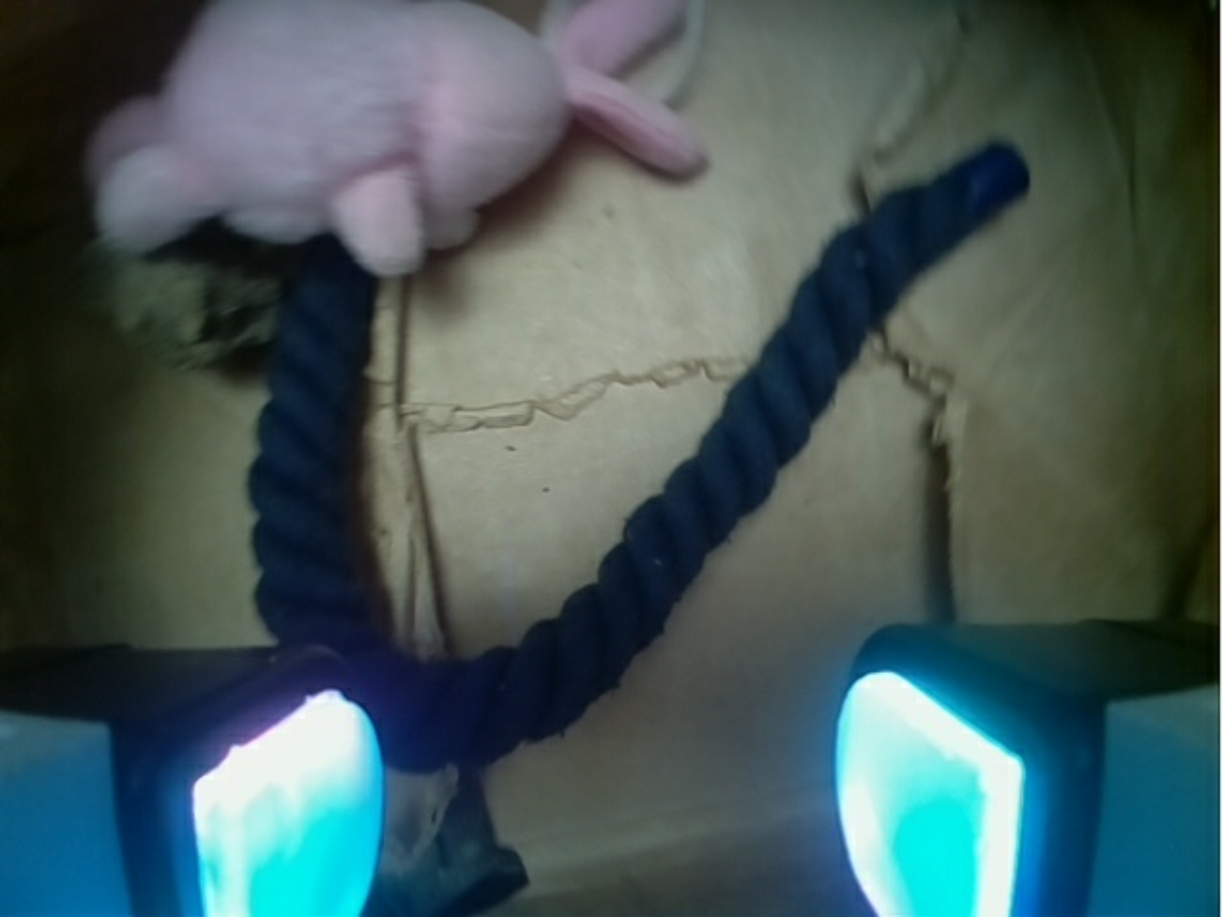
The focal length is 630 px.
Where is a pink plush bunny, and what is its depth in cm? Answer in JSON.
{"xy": [344, 117], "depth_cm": 8.6}
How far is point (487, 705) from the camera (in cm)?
10.4
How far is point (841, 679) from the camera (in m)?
0.13
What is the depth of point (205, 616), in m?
0.13
